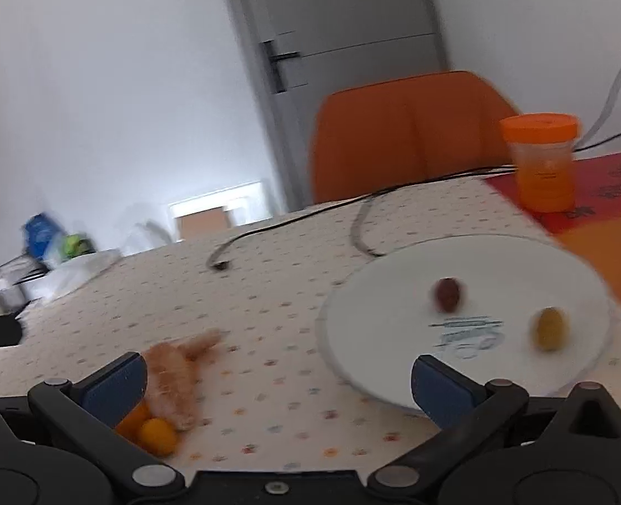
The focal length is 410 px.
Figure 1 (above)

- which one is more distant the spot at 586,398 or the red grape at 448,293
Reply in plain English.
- The red grape at 448,293 sits farther back.
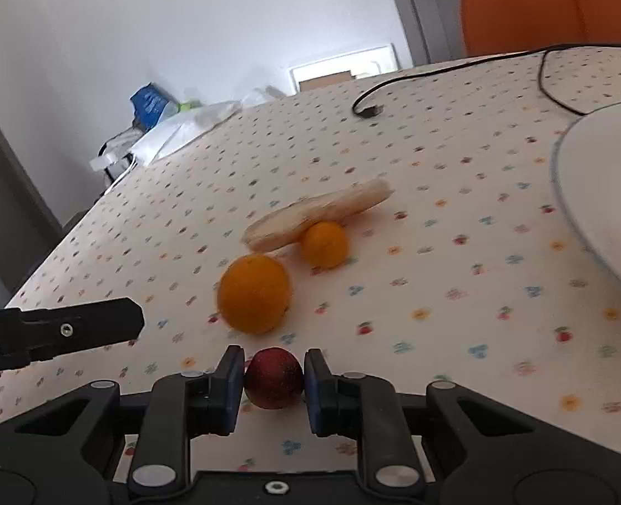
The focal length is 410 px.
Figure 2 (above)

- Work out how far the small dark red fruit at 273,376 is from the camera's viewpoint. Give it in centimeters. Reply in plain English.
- Close to 12.2 centimetres.
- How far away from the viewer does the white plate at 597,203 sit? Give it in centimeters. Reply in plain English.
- It's 15.9 centimetres away.
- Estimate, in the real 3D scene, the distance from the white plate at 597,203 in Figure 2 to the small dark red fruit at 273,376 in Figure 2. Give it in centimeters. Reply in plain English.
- Just about 16.2 centimetres.
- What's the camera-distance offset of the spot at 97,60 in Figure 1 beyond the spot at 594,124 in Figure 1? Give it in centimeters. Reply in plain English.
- That's about 73.3 centimetres.
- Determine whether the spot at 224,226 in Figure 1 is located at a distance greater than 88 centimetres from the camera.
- Yes
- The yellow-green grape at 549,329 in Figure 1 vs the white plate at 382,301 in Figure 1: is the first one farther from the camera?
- No
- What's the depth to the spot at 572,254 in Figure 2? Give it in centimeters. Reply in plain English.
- Around 17.3 centimetres.
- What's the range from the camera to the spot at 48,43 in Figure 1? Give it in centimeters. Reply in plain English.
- Its depth is about 149.1 centimetres.
